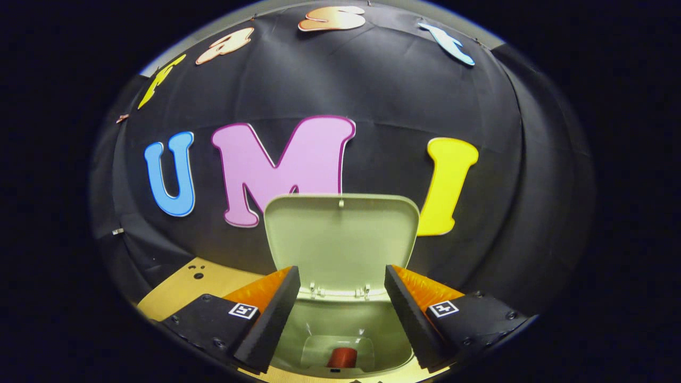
How far back from the lens is the point at x=237, y=256?
Roughly 0.480 metres.

Distance of the point at x=281, y=181 from camera < 0.2 metres?
No.

Looking at this photo, what's the depth of the point at x=348, y=83?
Roughly 0.281 metres.

From the camera's point of view, is the point at x=469, y=106 more than 0.67 metres away?
No.

